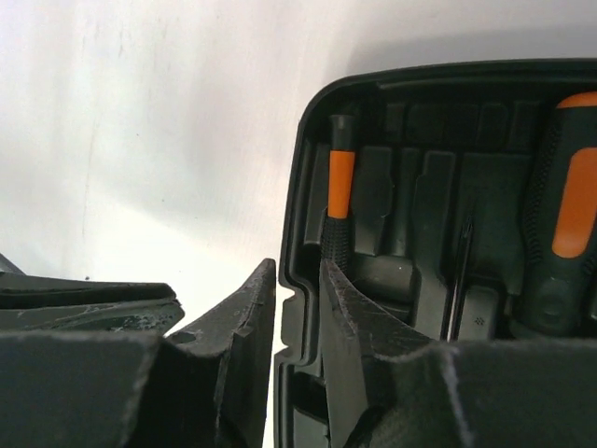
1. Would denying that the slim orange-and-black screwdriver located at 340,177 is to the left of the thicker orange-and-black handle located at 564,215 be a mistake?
Yes
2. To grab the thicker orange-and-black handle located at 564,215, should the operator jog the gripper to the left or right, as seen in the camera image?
Right
